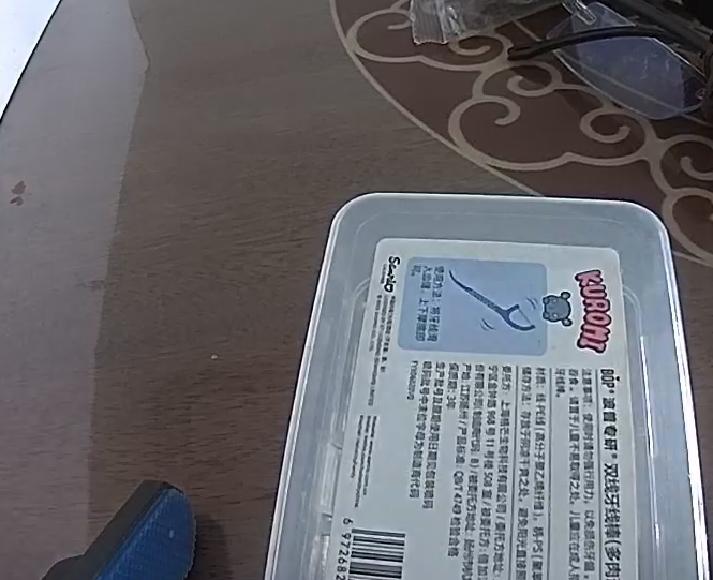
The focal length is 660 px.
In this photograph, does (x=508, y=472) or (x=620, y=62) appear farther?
(x=620, y=62)

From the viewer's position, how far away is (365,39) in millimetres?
199

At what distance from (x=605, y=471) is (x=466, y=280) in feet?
0.116

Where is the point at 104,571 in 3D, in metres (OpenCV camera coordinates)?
(-0.037, 0.039, 0.082)

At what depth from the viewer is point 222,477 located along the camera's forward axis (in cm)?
12.1

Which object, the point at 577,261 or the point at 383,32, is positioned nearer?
the point at 577,261

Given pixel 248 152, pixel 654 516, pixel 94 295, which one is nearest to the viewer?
pixel 654 516

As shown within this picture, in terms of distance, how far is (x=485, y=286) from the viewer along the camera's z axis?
0.097m

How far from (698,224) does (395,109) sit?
0.085m

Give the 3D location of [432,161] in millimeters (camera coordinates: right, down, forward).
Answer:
(18, -32, 162)

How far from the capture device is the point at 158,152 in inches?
7.07

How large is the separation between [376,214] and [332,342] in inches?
0.98

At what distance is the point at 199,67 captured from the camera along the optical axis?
0.668 feet

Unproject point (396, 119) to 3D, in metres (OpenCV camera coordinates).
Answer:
(0.010, -0.046, 0.173)

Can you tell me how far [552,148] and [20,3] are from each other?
0.690 ft

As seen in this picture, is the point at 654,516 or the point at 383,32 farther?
the point at 383,32

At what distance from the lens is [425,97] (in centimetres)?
17.8

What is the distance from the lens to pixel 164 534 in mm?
100

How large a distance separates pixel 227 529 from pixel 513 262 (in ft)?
0.228

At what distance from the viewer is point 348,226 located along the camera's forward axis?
108 mm

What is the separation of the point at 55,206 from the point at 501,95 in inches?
5.07

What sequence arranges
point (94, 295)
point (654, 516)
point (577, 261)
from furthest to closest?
point (94, 295) → point (577, 261) → point (654, 516)

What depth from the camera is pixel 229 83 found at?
7.65 inches
